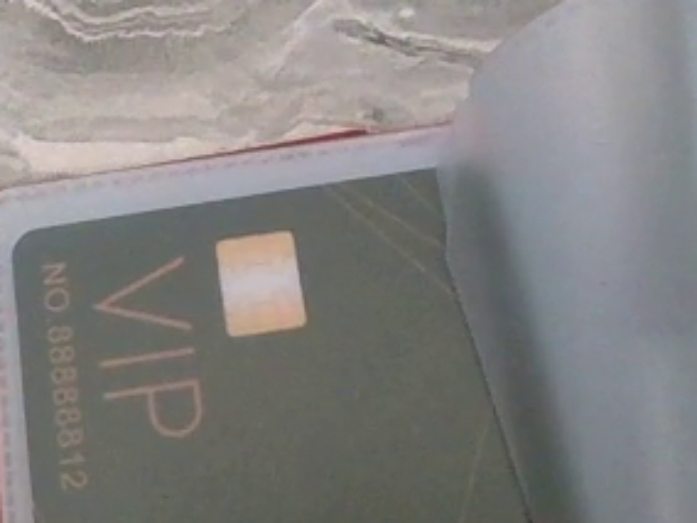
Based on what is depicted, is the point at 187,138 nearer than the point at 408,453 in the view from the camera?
No

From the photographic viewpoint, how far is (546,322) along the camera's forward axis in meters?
0.101

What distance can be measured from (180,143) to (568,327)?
5.3 centimetres

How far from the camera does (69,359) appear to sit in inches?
4.01

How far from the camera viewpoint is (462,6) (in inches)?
5.03

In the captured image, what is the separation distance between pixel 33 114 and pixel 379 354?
2.21 inches

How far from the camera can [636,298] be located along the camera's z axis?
99 mm

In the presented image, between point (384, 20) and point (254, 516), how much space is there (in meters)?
0.066

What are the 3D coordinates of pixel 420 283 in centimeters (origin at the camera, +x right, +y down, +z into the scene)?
(0.8, 0.3, 10.4)

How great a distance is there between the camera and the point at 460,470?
0.097m

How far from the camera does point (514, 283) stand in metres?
0.103

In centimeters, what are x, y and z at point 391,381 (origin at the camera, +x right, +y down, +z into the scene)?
(0.4, 1.3, 10.0)

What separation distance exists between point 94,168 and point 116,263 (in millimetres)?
19

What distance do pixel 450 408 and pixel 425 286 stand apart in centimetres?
1.4

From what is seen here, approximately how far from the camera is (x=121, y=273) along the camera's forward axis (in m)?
0.105

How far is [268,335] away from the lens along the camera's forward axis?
102 mm

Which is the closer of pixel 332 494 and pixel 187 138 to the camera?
pixel 332 494

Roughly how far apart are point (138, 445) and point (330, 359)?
0.87 inches

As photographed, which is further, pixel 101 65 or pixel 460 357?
pixel 101 65

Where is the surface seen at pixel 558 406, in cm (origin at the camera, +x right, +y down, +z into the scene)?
(2.1, 1.5, 9.9)

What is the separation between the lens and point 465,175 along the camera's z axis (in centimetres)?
10.9
